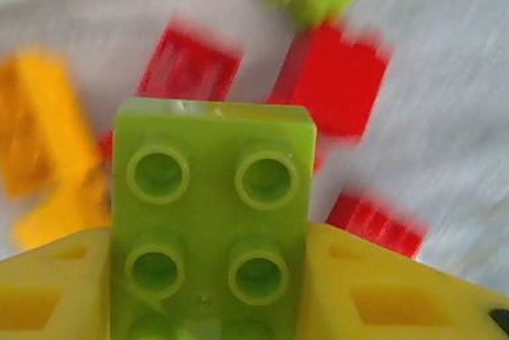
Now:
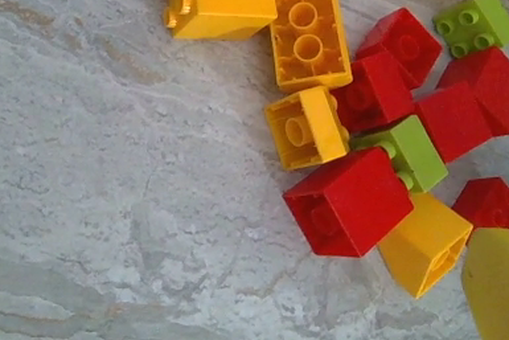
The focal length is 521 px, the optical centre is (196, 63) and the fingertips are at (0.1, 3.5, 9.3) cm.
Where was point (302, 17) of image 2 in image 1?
[6, 113]
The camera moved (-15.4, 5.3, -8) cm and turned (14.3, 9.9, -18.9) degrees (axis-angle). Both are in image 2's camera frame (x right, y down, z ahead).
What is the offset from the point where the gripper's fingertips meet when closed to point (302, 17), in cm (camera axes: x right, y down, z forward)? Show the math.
In image 1: (6, 113)
Lens distortion: small
Corrected for the turn = (6, 113) rotated by (-14.3, -9.9, 18.9) degrees = (-144, 168)
Shift in x = -144 - 302 = -446 px
Pixels from centre = -144 - 196 = -340 px
Depth = (focal length × move right - pixels from centre × move ahead) / shift = (521 × (-15.4) - (-340) × (-8)) / (-446) = (-8023.4 - 2720) / (-446) = -10743.4 / (-446) = 24.1 cm
Right of the camera = (x - centre x) × depth / focal length = (302 - 196) × 24.1 / 521 = 4.9 cm
Down from the camera = (y - centre y) × depth / focal length = (17 - 63) × 24.1 / 521 = -2.1 cm
Offset = (right, down, depth) - fingertips = (4.9, -2.1, 24.1) - (0.1, 3.5, 9.3) = (4.8, -5.6, 14.8) cm
Is that point where the fingertips would close? no
